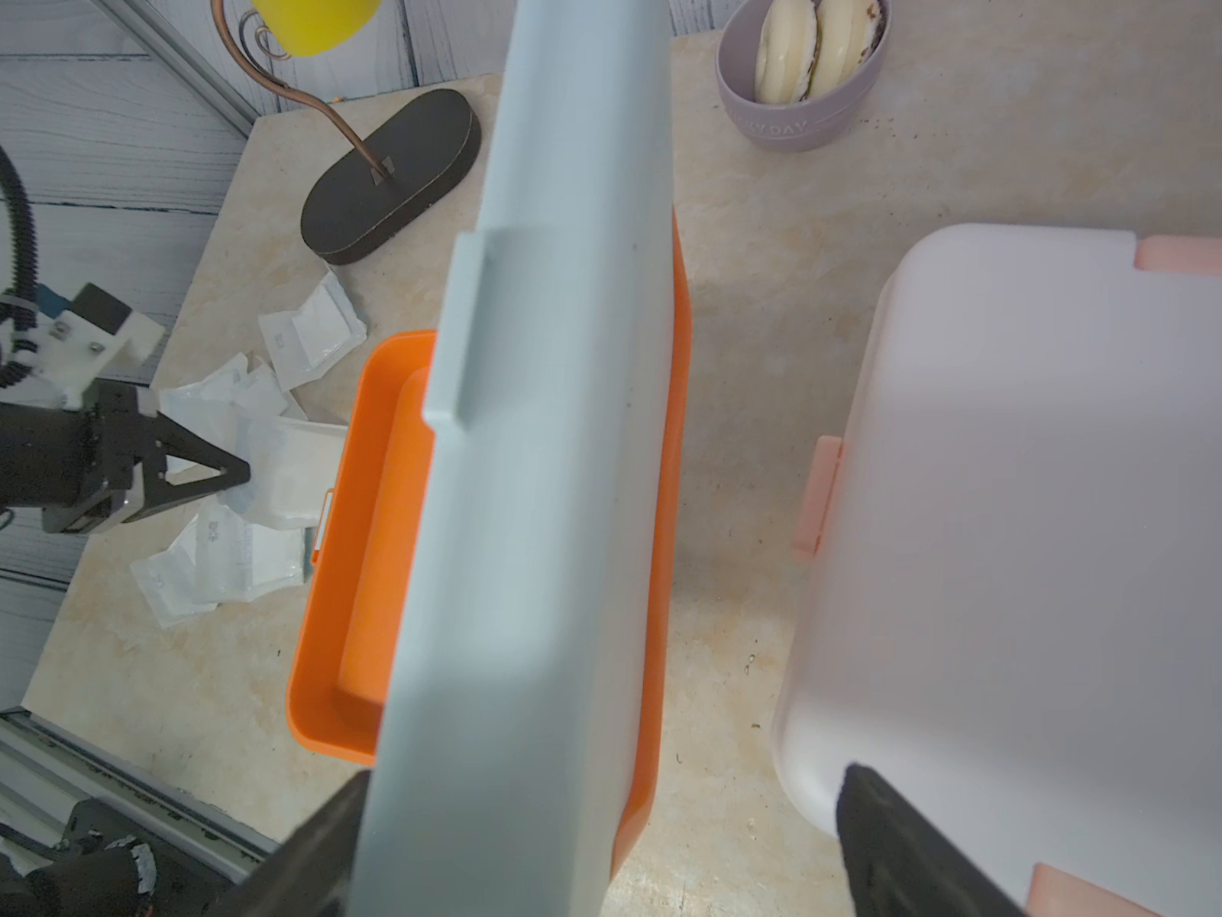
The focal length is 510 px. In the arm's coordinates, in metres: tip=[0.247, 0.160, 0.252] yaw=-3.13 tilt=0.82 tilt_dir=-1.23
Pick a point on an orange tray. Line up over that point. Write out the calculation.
Orange tray: pixel (373, 504)
Going straight down, the gripper lands at: (746, 692)
Offset right in the image ≈ -0.197 m
Offset up in the image ≈ 0.096 m
Image right, in the arm's axes = (cos(yaw), sin(yaw)) = (cos(-3.13), sin(-3.13)) = (-1.000, -0.012)
Image up, in the arm's axes = (-sin(yaw), cos(yaw)) = (0.012, -1.000)
Move = offset right × image right + offset up × image up = -0.197 × (-1.000, -0.012) + 0.096 × (0.012, -1.000) = (0.198, -0.094) m
New position = tip + move = (0.247, 0.160) + (0.198, -0.094) = (0.445, 0.066) m
Length of the move = √(0.198² + (-0.094)²) = 0.219 m
Already lined up (within 0.02 m)? 0.219 ≥ 0.02, so no
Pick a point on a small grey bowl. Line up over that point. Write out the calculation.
Small grey bowl: pixel (801, 125)
Going straight down, the gripper lands at: (746, 692)
Offset right in the image ≈ 0.063 m
Offset up in the image ≈ 0.344 m
Image right, in the arm's axes = (cos(yaw), sin(yaw)) = (cos(-3.13), sin(-3.13)) = (-1.000, -0.012)
Image up, in the arm's axes = (-sin(yaw), cos(yaw)) = (0.012, -1.000)
Move = offset right × image right + offset up × image up = 0.063 × (-1.000, -0.012) + 0.344 × (0.012, -1.000) = (-0.059, -0.345) m
New position = tip + move = (0.247, 0.160) + (-0.059, -0.345) = (0.188, -0.185) m
Length of the move = √((-0.059)² + (-0.345)²) = 0.350 m
Already lined up (within 0.02 m)? 0.350 ≥ 0.02, so no
